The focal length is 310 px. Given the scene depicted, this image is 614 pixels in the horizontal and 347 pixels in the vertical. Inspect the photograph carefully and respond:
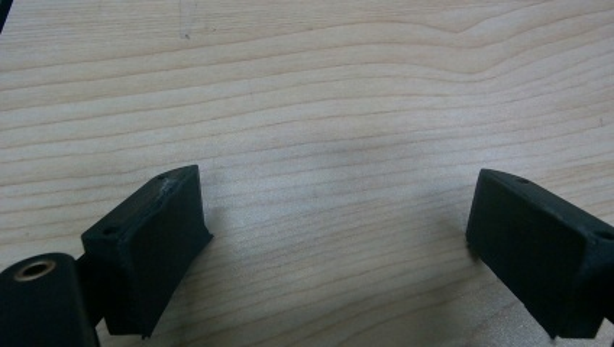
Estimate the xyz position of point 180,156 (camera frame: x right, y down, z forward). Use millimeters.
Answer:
(-43, -6, 109)

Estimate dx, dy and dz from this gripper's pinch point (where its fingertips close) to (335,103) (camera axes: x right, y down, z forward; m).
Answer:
(0.001, -0.033, 0.007)

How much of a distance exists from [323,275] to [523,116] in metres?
0.10

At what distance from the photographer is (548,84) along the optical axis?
125 millimetres

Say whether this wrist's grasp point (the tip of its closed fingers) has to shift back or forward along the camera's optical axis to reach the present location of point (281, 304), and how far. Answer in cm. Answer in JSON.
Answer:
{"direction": "back", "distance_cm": 2.4}

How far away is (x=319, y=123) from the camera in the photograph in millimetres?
115

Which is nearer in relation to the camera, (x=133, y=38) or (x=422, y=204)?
(x=422, y=204)

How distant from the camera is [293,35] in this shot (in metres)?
0.14

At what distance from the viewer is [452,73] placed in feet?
0.42

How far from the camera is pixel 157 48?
131mm

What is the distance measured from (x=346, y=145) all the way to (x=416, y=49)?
58 millimetres

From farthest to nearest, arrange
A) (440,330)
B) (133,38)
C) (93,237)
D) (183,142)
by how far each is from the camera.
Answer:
(133,38) → (183,142) → (440,330) → (93,237)

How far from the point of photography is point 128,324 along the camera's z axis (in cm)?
6.3

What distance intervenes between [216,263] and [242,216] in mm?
16

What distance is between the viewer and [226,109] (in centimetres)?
11.8

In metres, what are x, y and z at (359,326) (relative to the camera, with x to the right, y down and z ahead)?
(0.015, 0.042, 0.086)

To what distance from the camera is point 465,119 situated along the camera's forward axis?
0.12 meters

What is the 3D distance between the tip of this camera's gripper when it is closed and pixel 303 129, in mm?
25

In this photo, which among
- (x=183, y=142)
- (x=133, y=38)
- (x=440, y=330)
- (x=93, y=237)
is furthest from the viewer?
(x=133, y=38)

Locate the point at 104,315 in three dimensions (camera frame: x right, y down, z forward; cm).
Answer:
(-4.1, 2.9, 6.3)

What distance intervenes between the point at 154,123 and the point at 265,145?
0.139 ft

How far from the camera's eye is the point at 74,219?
0.10 meters

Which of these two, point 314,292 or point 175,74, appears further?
point 175,74

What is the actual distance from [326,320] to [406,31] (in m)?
0.12

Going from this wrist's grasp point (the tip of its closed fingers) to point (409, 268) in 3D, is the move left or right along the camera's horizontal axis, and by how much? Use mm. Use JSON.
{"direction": "right", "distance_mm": 20}

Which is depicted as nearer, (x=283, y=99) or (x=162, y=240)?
(x=162, y=240)

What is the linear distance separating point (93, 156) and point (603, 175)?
6.96 inches
